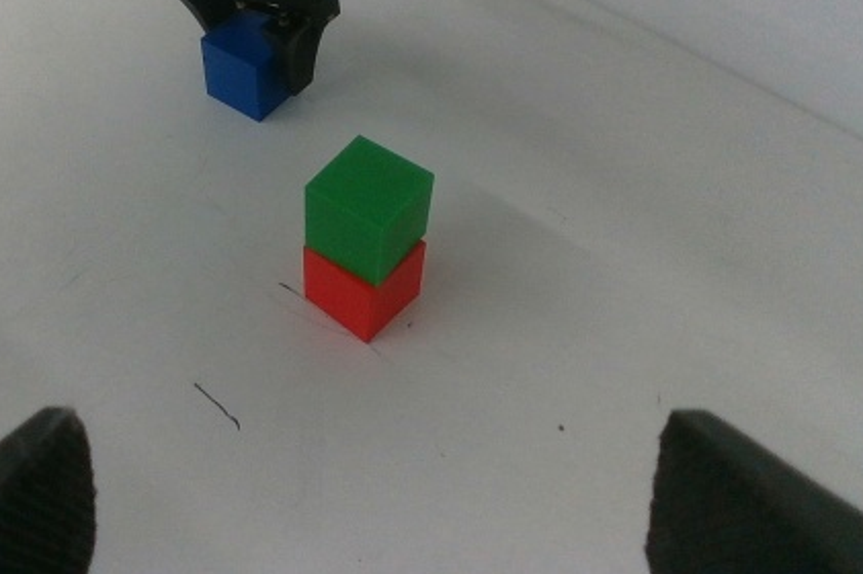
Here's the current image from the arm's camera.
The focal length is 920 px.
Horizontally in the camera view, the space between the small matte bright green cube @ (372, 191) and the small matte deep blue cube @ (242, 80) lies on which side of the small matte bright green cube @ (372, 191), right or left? Left.
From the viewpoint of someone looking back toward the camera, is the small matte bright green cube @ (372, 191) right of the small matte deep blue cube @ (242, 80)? No.
